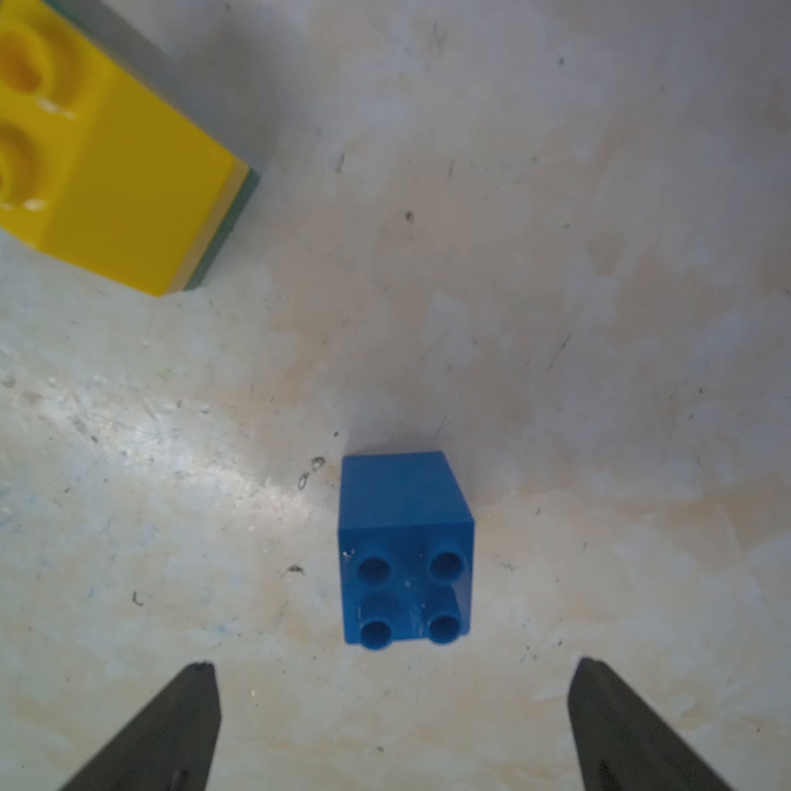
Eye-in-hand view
Of the blue brick at <405, 520> and the yellow brick at <75, 157>, the one farther from the camera is the blue brick.
The real-world distance between the yellow brick at <75, 157> and the blue brick at <405, 520> is approximately 88 mm.
A gripper closing on the blue brick at <405, 520> needs an opening of about 30 mm.
